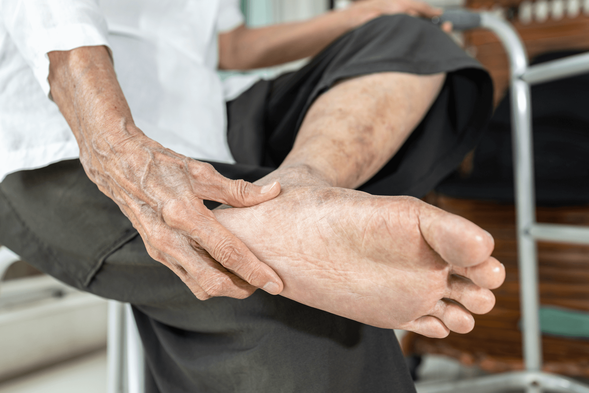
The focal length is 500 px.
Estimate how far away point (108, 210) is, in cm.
36.4
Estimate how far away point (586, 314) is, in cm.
81.3
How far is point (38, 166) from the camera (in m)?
0.37
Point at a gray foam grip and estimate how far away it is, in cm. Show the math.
Position in the image: (461, 19)
Opposite edges: (439, 16), (480, 22)
Apparent span = sqrt((480 - 439)^2 + (22 - 16)^2) = 41 px
Actual span: about 5.0 cm
Distance from the camera = focal length * actual span / apparent span = 500 * 5.0 / 41 = 61.0 cm
